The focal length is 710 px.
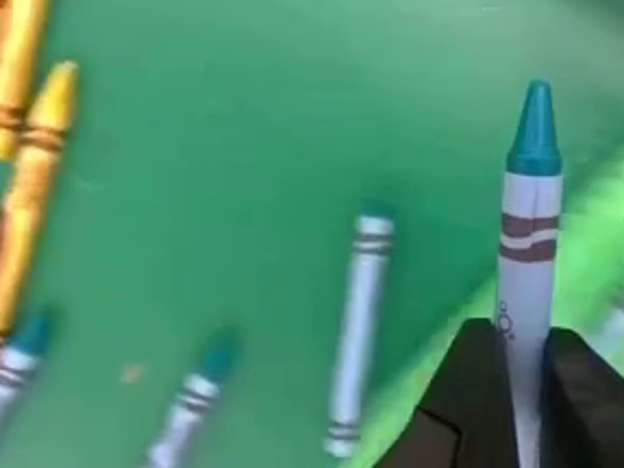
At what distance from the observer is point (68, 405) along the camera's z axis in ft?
0.74

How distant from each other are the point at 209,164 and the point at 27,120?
0.05m

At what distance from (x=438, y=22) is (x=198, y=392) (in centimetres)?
12.9

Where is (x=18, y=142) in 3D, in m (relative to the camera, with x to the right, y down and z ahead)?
(-0.079, -0.025, 0.215)

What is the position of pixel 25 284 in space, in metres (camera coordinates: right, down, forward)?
(-0.081, 0.015, 0.223)

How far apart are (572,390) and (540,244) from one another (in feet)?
0.08

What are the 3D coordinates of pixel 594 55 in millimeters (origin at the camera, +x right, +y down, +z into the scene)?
(83, -53, 198)

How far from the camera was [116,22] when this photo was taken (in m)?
0.21

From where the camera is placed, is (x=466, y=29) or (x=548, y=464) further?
(x=466, y=29)

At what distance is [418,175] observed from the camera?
0.21 meters

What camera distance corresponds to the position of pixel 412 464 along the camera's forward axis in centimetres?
6.4

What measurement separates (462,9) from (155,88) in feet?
0.29

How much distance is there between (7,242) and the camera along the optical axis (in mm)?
216

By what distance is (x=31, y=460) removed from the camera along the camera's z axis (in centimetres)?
23.0

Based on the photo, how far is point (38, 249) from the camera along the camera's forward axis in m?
0.22

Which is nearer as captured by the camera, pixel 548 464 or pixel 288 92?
pixel 548 464

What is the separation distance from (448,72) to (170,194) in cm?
8.7

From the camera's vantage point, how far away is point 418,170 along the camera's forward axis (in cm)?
20.8

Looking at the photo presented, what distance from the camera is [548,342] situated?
93 mm

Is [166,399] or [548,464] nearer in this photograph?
[548,464]

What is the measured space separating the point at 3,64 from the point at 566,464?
0.605 feet
